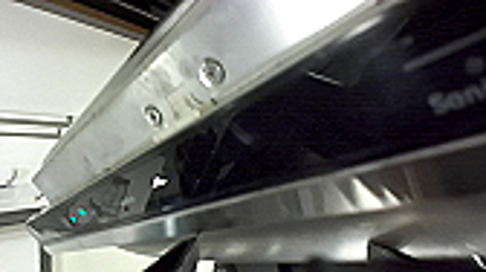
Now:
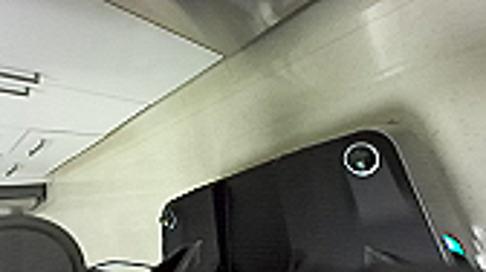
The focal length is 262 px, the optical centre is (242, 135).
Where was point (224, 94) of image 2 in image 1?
hidden
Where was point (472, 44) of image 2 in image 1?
out of view
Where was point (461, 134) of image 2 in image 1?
out of view
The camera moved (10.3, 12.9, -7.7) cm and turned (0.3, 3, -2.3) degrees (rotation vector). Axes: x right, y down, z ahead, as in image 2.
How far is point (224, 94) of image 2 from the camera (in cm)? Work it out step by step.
Same point in image 1: hidden, so can't triangulate
Depth ~ 101.9 cm
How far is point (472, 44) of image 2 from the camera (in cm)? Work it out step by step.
Same point in image 1: out of view, so can't triangulate
Depth ~ 58.1 cm
